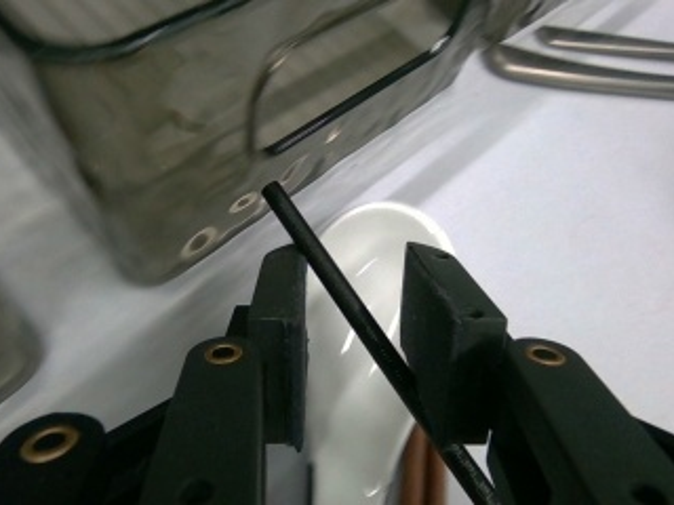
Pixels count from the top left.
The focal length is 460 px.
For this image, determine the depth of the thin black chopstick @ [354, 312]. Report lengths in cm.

approx. 8.8 cm

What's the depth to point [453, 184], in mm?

approx. 164 mm

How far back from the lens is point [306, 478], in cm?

approx. 10.7 cm

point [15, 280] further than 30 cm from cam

no

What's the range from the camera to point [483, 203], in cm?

approx. 16.3 cm

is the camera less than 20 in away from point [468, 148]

yes

